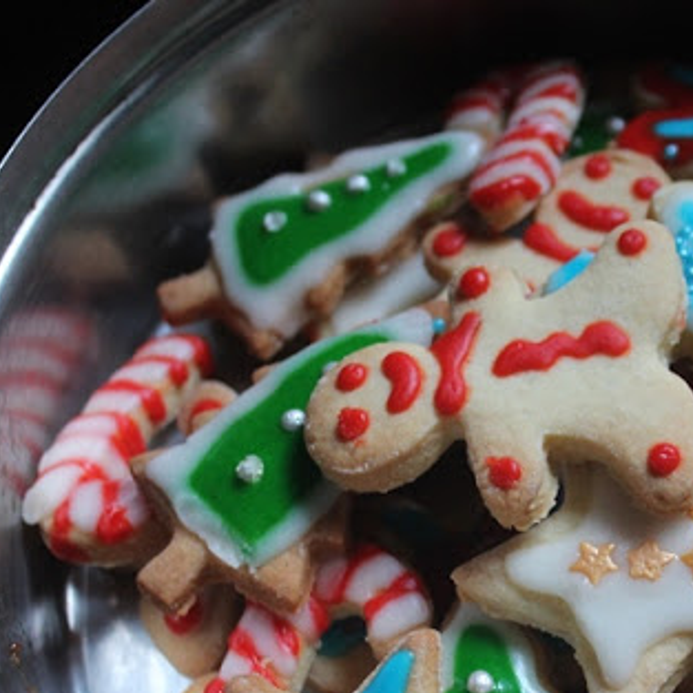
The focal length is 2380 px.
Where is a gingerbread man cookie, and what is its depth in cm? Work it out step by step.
Position in the image: (528, 390)
Endpoints: (306, 435), (669, 355)
Apparent span = √((669 - 306)² + (435 - 355)²) = 372 px
Actual span ≈ 6.7 cm
Depth = focal length × actual span / apparent span = 2380 × 6.7 / 372 = 42.9 cm
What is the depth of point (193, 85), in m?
0.48
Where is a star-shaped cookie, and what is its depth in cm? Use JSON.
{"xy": [654, 578], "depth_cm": 43.4}
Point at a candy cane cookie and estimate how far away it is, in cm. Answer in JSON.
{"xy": [277, 665], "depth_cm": 45.6}
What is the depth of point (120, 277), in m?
0.50
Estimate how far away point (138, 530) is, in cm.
46.3
